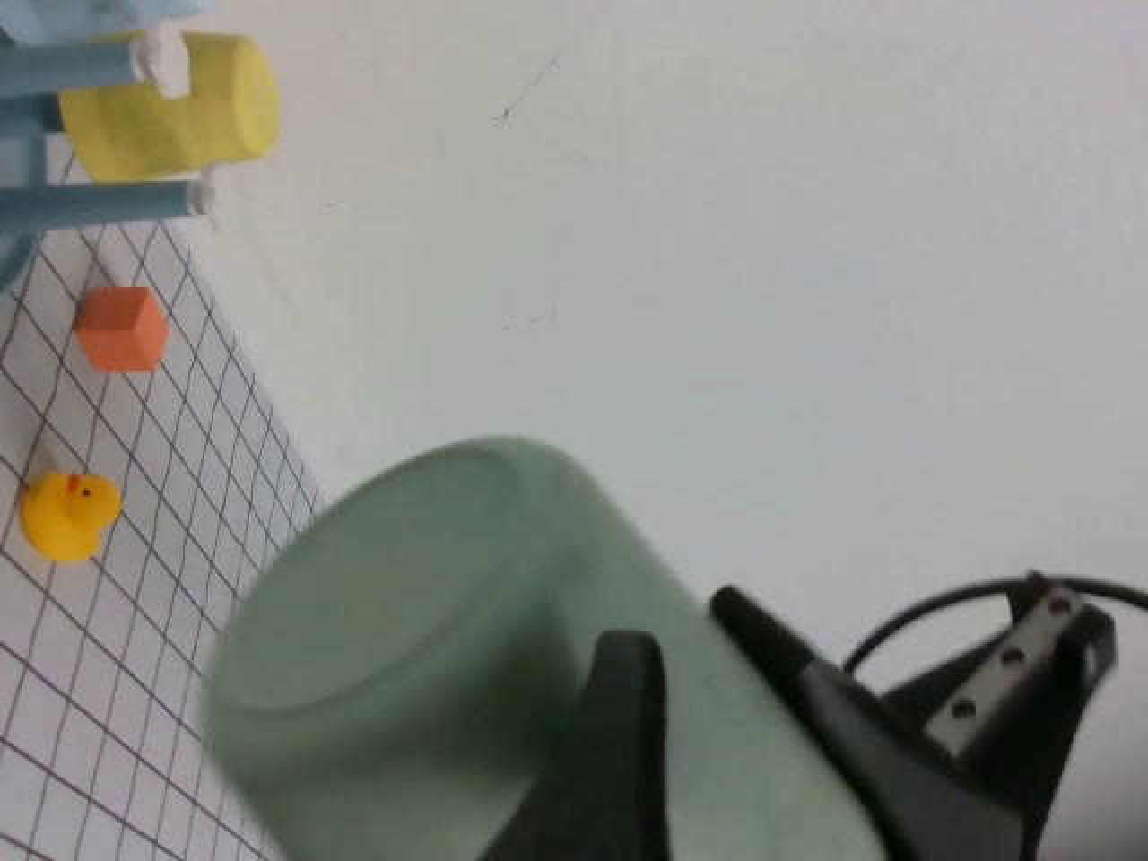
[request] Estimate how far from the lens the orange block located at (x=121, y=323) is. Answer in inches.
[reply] 24.3
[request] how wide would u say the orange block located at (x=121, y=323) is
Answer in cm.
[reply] 5.2
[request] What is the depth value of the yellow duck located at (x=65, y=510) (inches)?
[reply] 21.8
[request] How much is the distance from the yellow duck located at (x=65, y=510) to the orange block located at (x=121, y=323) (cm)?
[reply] 11.9
